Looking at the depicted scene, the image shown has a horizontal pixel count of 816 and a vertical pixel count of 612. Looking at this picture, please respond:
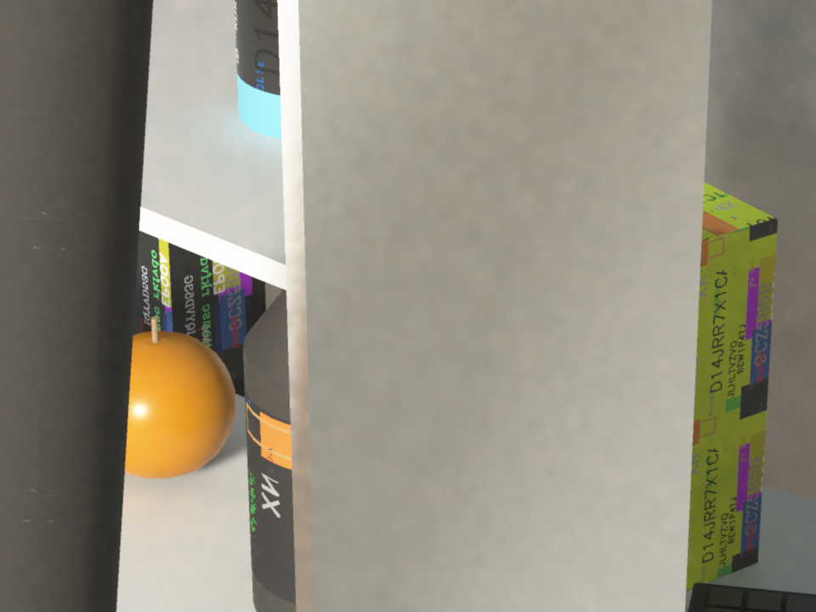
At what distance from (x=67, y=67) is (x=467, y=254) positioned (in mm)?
267

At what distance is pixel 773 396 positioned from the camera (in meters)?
1.74

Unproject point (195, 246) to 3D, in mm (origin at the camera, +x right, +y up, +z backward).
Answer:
(-63, 18, -796)

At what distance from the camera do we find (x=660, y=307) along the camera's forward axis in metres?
0.91

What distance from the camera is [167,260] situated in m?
1.28

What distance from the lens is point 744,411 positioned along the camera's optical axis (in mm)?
1334

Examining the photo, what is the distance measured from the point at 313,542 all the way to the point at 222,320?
0.52 m

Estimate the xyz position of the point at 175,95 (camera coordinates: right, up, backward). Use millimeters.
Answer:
(-77, 70, -890)

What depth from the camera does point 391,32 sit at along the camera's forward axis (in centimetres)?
76.2

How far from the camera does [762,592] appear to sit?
1.33 m

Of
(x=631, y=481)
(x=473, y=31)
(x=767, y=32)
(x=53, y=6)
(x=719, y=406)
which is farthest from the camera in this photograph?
(x=767, y=32)

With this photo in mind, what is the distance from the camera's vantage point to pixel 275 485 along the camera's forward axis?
0.93m

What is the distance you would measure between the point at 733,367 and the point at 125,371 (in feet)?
2.38

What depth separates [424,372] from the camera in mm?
820

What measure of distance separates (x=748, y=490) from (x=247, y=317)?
0.879ft

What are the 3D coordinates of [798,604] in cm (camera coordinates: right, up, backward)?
(19.1, -14.6, -131.6)

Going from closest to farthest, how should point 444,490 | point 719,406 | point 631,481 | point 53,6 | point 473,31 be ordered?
point 53,6, point 473,31, point 444,490, point 631,481, point 719,406

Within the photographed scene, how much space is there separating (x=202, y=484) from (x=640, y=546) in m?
0.20

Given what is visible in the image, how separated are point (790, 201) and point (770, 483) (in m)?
0.20

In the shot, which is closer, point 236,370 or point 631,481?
point 631,481

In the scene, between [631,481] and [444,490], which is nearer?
[444,490]

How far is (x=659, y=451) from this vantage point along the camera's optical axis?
933 mm

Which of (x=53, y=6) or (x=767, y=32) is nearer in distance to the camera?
(x=53, y=6)
